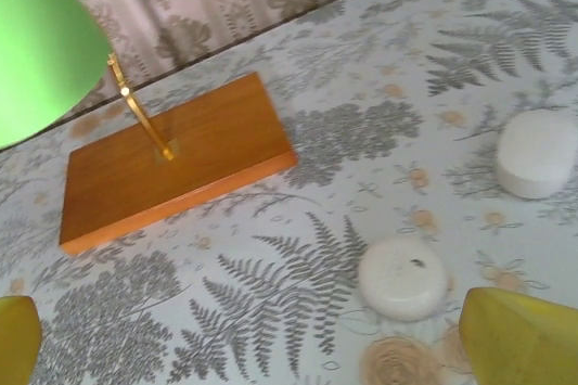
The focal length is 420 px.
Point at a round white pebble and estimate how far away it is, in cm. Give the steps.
Location: (402, 274)
Endpoints: (358, 278), (448, 278)
Span in pixels = 448 - 358 = 90 px
Real span ~ 5.0 cm
Depth = focal length * real span / span in pixels = 420 * 5.0 / 90 = 23.3 cm
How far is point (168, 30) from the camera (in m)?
0.489
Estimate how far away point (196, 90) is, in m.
0.467
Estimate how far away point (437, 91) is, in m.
0.346
